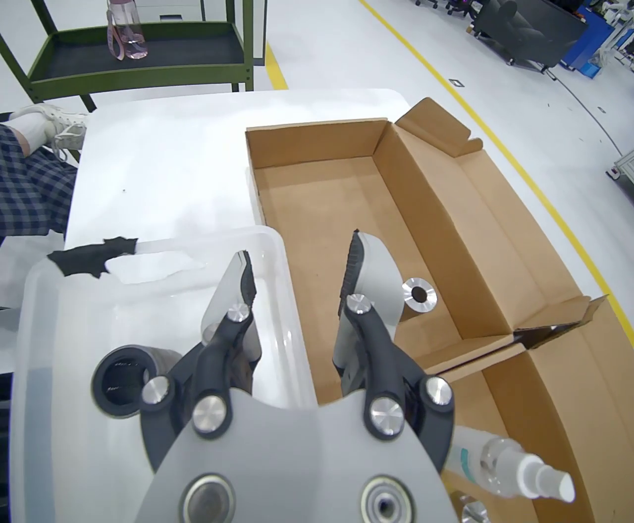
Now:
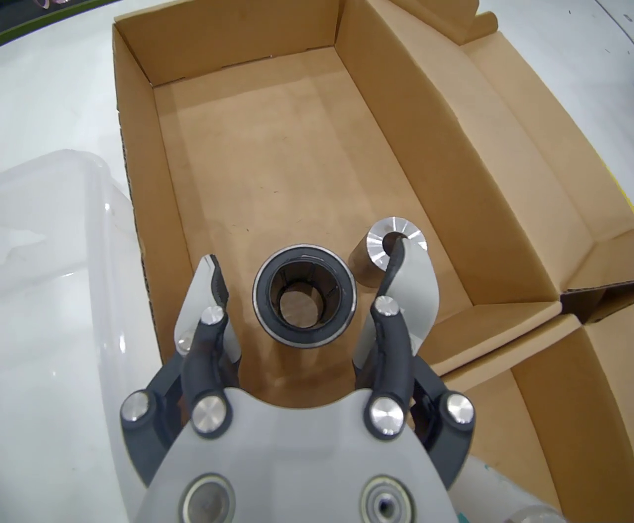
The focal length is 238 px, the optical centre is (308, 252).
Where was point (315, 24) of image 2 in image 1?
[363, 143]
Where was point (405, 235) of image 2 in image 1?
[424, 290]
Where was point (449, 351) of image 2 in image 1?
[449, 357]
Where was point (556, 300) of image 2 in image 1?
[510, 334]
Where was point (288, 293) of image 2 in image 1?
hidden
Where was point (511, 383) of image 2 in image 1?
[487, 394]
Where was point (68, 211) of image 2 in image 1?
[230, 254]
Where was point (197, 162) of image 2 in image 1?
[283, 225]
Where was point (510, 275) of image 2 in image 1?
[483, 318]
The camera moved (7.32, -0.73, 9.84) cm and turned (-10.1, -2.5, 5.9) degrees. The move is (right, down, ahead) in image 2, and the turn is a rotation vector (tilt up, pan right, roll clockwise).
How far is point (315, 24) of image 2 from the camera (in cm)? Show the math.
Same point in image 1: (363, 143)
Lens distortion: too large to triangulate
Depth ~ 23.2 cm
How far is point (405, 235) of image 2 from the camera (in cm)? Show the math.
Same point in image 1: (424, 290)
Lens distortion: small
With the camera's turn undone = (424, 290) rotated by (10.1, 2.5, -5.9) degrees = (437, 235)
Parallax in x = 437 - 405 = 32 px
Pixels from centre = 437 - 308 = 129 px
Depth = (focal length * move right - pixels from centre * move ahead) / parallax = (238 * 7.32 - 129 * 9.84) / 32 = (1742.16 - 1269.36) / 32 = 472.8 / 32 = 14.8 cm
